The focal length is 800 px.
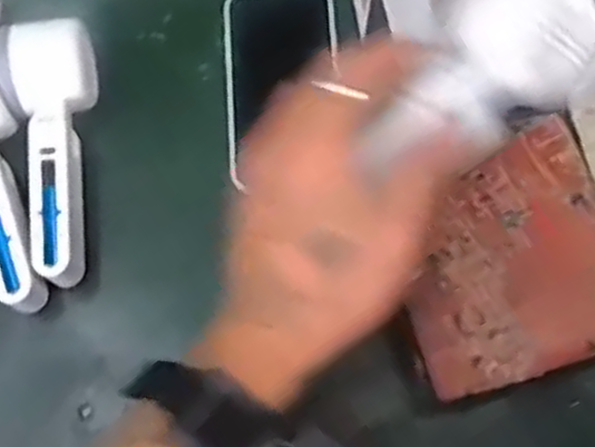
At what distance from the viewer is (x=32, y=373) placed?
19.16 inches

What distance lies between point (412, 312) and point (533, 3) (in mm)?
175

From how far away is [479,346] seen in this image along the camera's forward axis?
44.5 cm

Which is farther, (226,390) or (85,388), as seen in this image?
(85,388)

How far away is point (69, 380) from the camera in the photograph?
1.592 feet

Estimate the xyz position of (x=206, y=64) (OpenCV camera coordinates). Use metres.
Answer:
(-0.062, -0.108, 0.546)

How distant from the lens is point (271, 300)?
330 millimetres

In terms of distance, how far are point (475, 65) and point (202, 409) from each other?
203 mm

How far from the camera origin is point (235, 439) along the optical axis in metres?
0.32

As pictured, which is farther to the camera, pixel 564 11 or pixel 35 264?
pixel 35 264

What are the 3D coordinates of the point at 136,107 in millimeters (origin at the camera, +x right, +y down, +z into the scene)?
(-109, -78, 541)

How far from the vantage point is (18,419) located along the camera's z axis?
0.48 m

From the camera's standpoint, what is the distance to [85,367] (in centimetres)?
48.7

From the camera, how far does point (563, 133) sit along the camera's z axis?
1.589 feet

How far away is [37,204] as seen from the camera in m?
0.47

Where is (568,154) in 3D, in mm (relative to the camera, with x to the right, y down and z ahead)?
(161, -41, 480)

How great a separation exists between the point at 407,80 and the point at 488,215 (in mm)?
128

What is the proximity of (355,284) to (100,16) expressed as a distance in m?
0.30

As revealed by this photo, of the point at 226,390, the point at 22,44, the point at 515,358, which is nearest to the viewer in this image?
the point at 226,390

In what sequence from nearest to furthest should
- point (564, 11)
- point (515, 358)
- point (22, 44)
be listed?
point (564, 11) < point (515, 358) < point (22, 44)

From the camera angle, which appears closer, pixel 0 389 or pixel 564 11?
pixel 564 11

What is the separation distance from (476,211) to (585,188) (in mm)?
67

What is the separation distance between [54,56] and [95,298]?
153 mm
